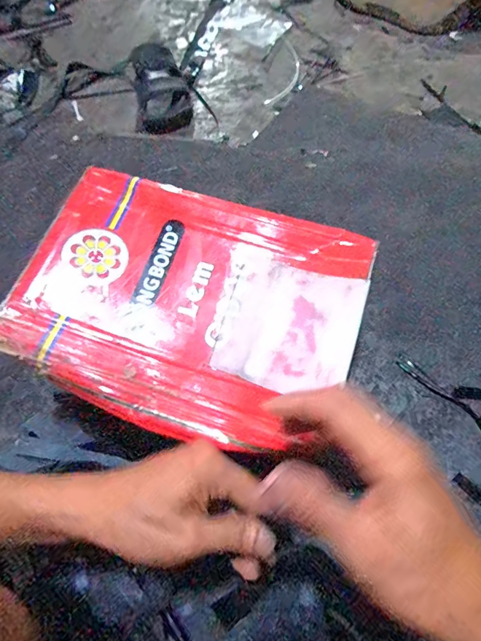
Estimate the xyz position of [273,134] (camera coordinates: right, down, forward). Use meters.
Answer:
(0.069, -0.383, 0.815)

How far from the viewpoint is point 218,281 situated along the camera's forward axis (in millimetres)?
444

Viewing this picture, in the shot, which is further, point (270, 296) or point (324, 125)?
point (324, 125)

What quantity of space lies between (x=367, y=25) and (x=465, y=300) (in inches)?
30.05

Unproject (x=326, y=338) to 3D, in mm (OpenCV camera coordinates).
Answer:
(85, 17, 399)

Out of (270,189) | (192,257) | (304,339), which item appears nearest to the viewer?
(304,339)

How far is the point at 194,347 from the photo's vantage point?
42.4cm

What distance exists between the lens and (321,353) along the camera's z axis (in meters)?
0.40

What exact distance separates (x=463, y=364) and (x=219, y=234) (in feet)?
1.35

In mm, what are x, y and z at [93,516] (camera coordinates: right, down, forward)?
(-92, 123, 268)

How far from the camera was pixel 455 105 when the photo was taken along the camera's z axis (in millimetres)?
839

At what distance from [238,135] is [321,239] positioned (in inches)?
20.05

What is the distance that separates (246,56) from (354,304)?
82.4 centimetres

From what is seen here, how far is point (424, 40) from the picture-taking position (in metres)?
0.91

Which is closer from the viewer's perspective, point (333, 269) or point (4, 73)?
point (333, 269)

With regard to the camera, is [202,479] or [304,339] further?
[304,339]

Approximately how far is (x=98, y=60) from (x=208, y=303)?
2.852 feet

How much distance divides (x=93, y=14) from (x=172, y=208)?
2.870 feet

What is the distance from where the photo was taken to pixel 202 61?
921 millimetres

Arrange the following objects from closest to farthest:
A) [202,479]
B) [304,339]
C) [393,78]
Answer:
[202,479] < [304,339] < [393,78]

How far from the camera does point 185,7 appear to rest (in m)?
1.02

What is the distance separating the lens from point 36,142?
837 millimetres

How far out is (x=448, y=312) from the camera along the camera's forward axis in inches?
24.70
